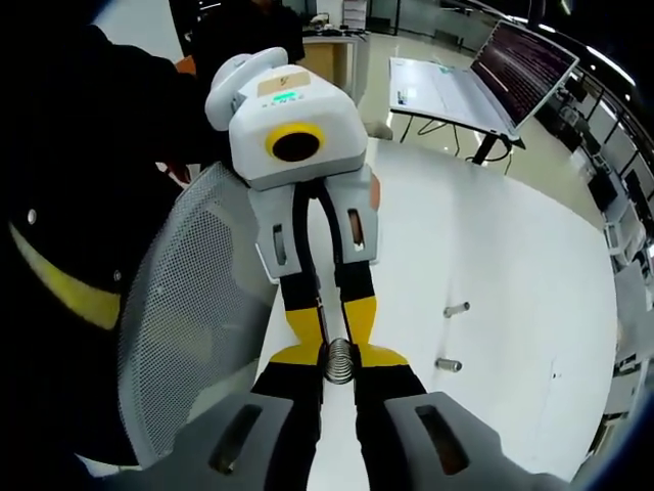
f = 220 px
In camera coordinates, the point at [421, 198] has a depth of 37.8 centimetres.
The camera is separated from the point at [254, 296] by 31.1 centimetres.
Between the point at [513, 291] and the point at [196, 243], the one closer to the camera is the point at [196, 243].
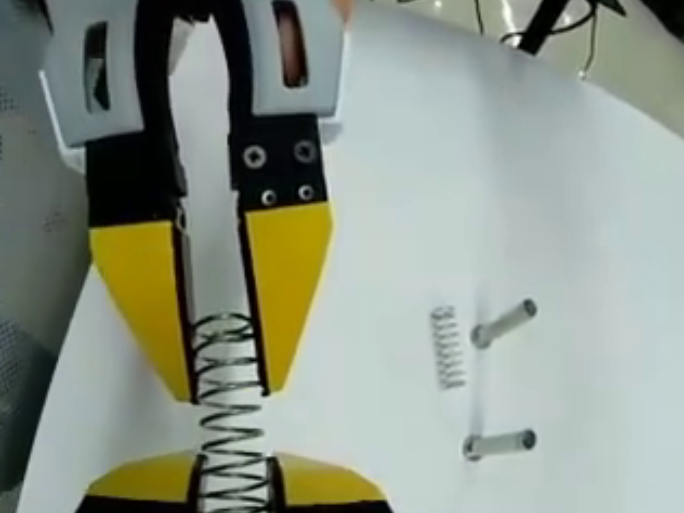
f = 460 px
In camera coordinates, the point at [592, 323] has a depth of 34.2 centimetres.
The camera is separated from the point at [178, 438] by 22.7 centimetres.
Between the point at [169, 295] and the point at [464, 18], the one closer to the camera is the point at [169, 295].
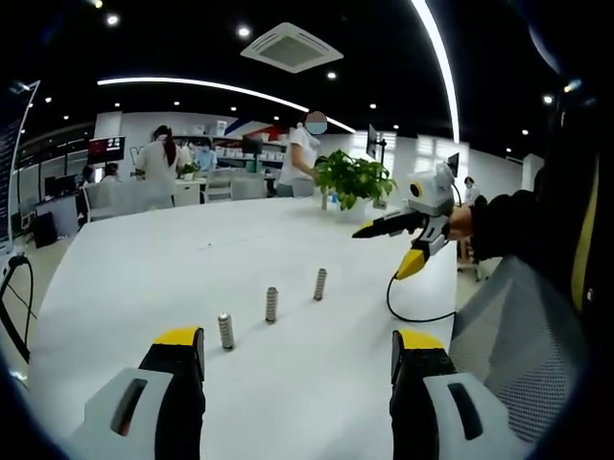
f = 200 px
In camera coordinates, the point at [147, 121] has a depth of 349.1 centimetres.
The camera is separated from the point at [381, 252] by 60.7 centimetres.
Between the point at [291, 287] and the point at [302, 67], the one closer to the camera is the point at [291, 287].
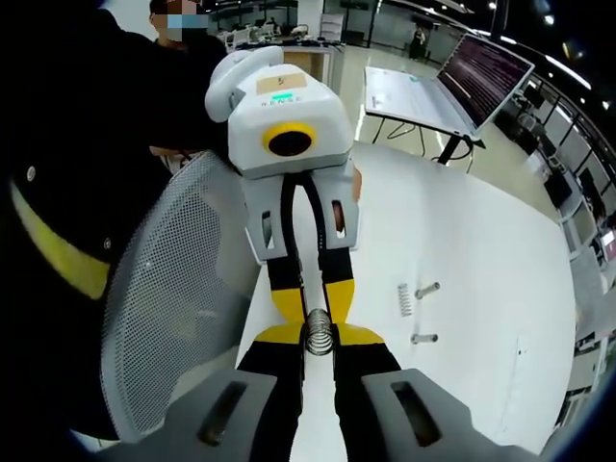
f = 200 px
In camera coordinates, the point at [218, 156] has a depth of 23.1 centimetres.
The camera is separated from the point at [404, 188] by 40.7 centimetres.
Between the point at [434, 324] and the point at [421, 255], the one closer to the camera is the point at [434, 324].
